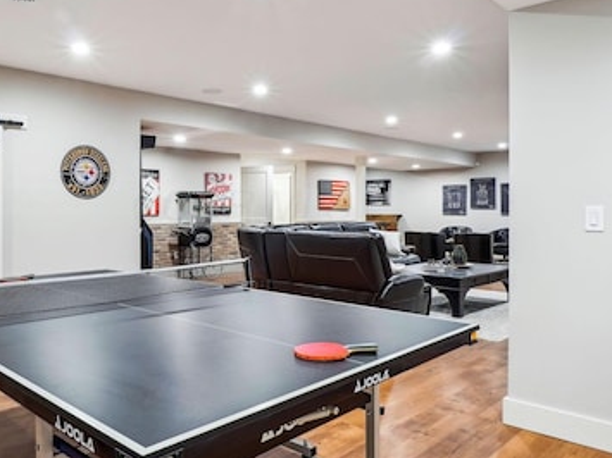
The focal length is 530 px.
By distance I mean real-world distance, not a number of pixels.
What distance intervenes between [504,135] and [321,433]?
27.2ft

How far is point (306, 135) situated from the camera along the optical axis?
8.12m

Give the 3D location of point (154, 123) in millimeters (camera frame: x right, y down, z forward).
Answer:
(-1787, -1244, 6006)

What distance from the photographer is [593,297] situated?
9.16 ft

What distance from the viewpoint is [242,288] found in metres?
2.79

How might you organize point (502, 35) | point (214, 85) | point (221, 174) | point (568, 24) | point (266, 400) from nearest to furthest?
point (266, 400)
point (568, 24)
point (502, 35)
point (214, 85)
point (221, 174)

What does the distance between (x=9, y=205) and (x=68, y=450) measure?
3.75 meters

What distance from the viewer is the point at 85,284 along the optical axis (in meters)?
2.88

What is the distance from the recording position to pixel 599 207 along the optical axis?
9.08 feet

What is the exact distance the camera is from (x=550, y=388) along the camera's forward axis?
293 cm

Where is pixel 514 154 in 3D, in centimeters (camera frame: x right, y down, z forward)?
(109, -41, 297)

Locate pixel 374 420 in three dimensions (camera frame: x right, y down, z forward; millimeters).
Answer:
(233, 681, 1976)

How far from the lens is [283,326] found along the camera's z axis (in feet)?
6.31

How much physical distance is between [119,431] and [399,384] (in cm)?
291

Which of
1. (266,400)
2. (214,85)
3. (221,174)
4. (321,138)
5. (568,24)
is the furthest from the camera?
(221,174)

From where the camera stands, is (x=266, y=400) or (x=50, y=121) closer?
(x=266, y=400)

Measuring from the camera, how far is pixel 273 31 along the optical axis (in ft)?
12.8

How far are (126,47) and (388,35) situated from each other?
206 centimetres

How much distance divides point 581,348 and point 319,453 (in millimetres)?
1383

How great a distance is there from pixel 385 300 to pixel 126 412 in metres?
3.64

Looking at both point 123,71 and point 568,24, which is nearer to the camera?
point 568,24

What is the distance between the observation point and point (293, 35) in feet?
13.1

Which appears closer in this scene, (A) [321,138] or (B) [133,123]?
(B) [133,123]
